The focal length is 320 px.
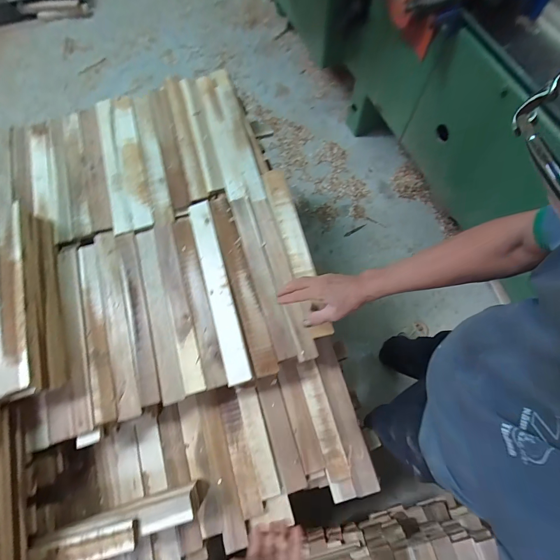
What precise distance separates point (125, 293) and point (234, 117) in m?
0.563

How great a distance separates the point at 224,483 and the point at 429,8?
148.7cm

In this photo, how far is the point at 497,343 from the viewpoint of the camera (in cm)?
32.7

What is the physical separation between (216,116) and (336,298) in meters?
0.672

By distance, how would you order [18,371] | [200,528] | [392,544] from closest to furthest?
[18,371]
[200,528]
[392,544]

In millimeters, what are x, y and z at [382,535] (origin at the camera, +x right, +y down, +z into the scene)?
(265, 661, 818)

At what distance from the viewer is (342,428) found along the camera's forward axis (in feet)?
2.430

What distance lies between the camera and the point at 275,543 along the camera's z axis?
52.5 centimetres

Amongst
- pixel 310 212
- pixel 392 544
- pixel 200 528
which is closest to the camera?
pixel 200 528

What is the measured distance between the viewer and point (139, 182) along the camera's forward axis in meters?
0.845

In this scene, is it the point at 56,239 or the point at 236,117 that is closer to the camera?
the point at 56,239

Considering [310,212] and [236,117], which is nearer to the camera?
[236,117]

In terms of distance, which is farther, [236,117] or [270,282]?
[236,117]

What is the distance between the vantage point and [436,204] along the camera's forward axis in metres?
1.707

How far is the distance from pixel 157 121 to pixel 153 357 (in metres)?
0.684

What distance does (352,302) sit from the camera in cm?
55.6

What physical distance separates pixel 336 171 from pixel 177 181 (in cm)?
109.4

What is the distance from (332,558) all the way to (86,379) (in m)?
0.791

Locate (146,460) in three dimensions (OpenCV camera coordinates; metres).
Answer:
(-0.308, 0.416, 0.728)

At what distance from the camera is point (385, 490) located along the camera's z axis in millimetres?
1236

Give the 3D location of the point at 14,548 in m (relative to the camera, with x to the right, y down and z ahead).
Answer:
(-0.486, 0.491, 0.578)

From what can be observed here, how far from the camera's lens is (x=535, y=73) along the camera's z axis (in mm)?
846

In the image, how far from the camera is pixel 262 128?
1.022 m
